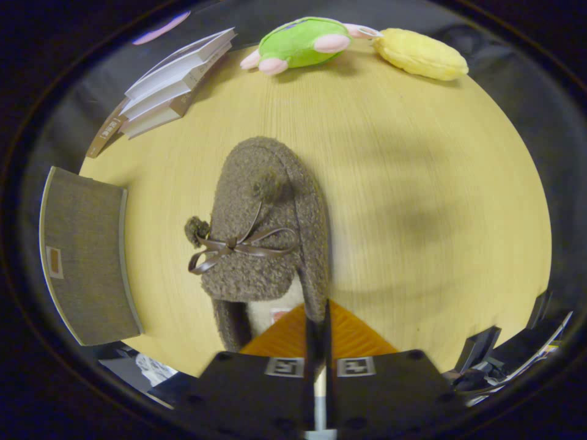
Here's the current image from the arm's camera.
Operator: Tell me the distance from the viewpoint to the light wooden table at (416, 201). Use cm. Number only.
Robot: 18
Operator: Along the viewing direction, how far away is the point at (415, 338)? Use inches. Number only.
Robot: 6
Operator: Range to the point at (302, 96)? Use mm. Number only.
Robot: 233
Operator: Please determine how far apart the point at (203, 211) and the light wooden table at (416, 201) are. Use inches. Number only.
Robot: 9
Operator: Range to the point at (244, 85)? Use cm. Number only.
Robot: 26
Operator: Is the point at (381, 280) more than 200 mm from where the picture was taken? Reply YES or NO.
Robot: NO
